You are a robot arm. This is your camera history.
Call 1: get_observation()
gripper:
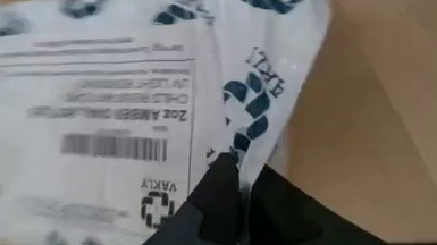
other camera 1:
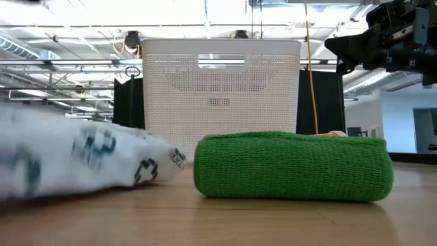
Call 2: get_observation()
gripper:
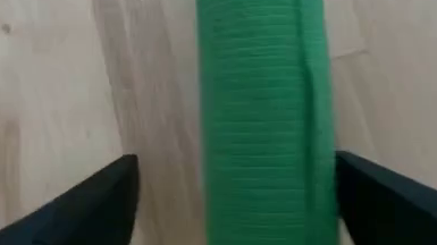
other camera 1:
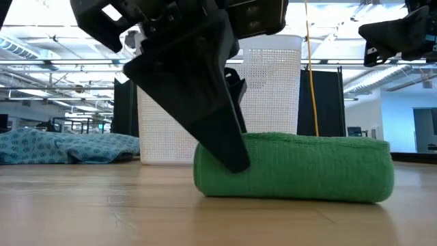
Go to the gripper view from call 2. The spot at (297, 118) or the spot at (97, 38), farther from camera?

The spot at (97, 38).

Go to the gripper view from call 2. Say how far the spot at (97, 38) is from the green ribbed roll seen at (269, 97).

69mm.

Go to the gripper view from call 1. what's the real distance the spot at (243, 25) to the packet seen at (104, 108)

68mm.

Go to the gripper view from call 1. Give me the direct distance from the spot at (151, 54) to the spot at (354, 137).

95mm.

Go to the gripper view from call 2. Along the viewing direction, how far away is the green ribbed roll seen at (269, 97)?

91mm.

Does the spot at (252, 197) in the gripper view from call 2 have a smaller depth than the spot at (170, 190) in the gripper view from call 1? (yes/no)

Yes.

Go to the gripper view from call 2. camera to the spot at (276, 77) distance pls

91mm.

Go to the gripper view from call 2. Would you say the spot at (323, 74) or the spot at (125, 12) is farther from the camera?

The spot at (125, 12).

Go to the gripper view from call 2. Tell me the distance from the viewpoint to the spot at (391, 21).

135mm.

